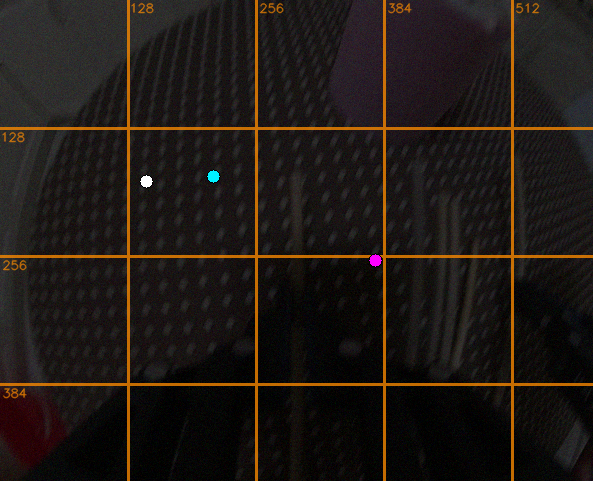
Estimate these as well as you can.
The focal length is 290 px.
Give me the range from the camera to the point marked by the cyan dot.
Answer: 13.0 centimeters
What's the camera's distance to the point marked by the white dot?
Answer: 12.6 centimeters
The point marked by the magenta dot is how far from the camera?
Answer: 13.0 centimeters
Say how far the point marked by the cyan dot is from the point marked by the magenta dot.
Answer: 8.6 centimeters
